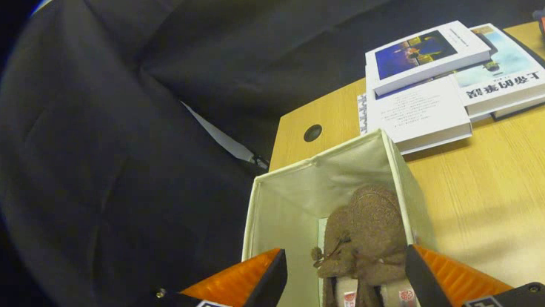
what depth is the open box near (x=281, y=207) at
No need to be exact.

0.34 meters.

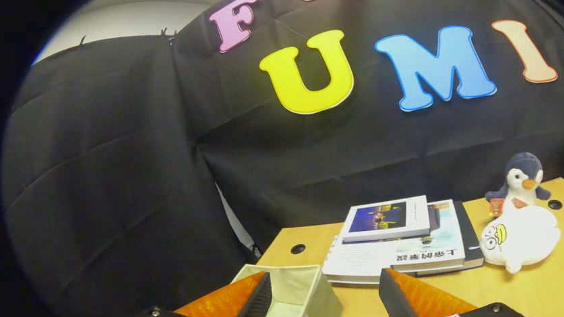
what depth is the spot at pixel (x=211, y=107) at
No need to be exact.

0.99 meters.

